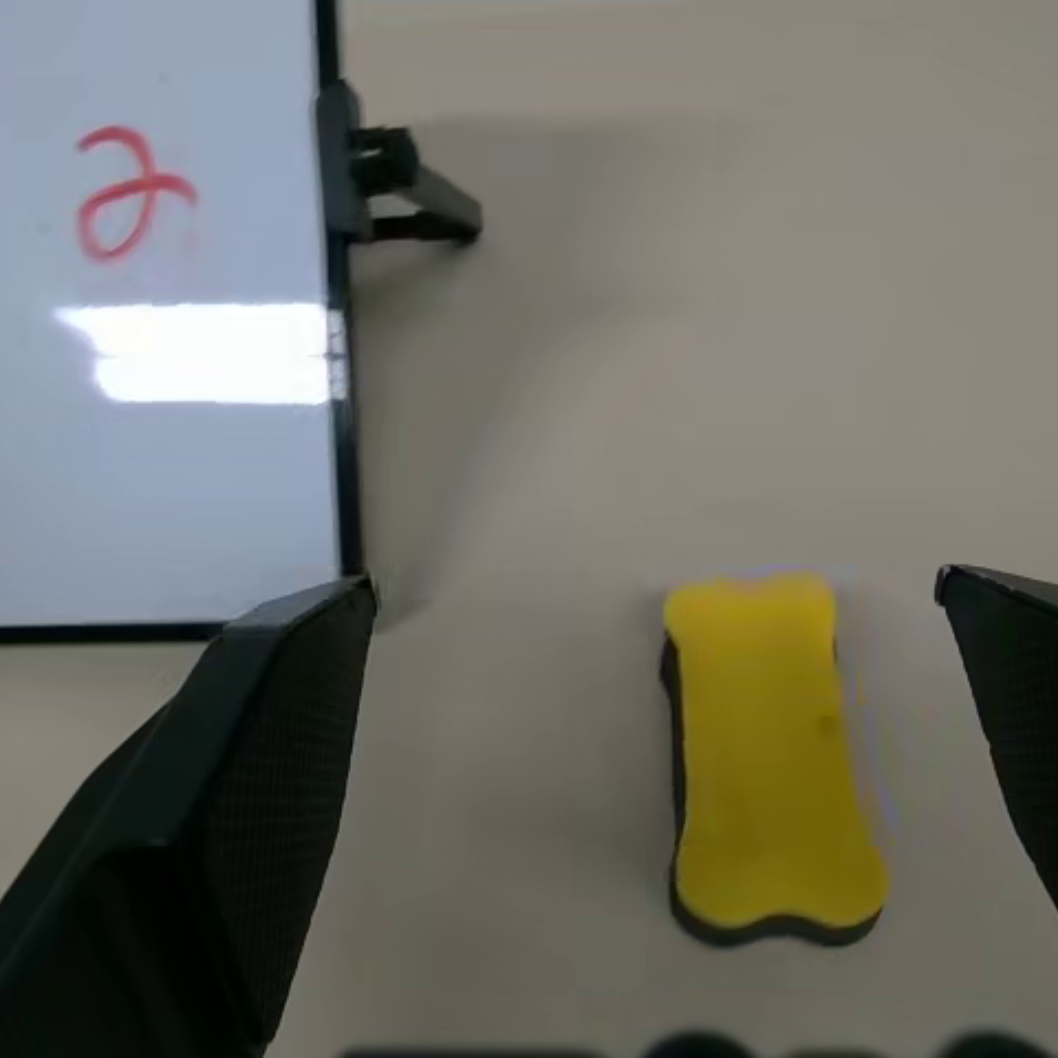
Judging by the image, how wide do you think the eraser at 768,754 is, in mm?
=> I'd say 35 mm.
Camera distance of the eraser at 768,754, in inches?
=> It's roughly 7 in from the lens.
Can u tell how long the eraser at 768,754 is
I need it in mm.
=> 72 mm end to end.
